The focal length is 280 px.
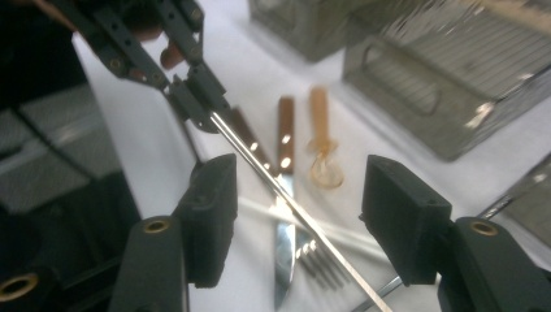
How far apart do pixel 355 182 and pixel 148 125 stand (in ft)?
0.732

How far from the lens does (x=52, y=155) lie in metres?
1.105

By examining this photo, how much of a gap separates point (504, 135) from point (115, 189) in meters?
0.411

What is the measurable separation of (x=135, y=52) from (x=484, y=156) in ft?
0.945

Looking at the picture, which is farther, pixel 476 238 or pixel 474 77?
pixel 474 77

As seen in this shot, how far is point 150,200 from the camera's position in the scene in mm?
250

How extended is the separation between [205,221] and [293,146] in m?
0.201

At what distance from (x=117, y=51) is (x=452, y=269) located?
7.40 inches

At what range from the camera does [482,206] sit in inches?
8.84

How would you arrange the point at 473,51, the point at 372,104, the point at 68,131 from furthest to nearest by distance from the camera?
the point at 68,131 > the point at 473,51 > the point at 372,104

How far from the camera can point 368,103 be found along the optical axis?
0.985 feet

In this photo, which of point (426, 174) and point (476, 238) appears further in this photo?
point (426, 174)

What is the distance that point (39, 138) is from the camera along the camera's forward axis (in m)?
1.147

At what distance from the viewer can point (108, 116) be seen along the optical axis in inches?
12.62

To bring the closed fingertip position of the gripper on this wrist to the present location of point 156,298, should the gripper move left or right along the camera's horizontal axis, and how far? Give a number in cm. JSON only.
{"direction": "left", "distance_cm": 2.9}

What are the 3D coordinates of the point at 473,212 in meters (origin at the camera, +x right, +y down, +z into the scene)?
(0.157, 0.044, 0.222)

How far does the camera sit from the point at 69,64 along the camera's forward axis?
3.795 ft

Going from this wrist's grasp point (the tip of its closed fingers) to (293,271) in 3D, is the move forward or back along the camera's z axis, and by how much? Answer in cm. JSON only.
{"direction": "forward", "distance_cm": 9.2}

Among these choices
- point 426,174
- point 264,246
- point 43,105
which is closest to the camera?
point 264,246

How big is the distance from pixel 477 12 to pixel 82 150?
128.0 centimetres

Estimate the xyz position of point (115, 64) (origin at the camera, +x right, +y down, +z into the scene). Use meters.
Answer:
(-0.093, -0.054, 0.164)

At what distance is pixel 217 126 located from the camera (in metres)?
0.181

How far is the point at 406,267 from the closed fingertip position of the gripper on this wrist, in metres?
0.051

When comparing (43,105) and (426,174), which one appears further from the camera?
(43,105)

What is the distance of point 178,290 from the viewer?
0.164 feet

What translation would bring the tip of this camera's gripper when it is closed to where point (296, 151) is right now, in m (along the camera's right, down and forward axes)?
(0.012, -0.011, 0.158)

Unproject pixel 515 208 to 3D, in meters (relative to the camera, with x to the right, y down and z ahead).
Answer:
(0.178, 0.039, 0.207)
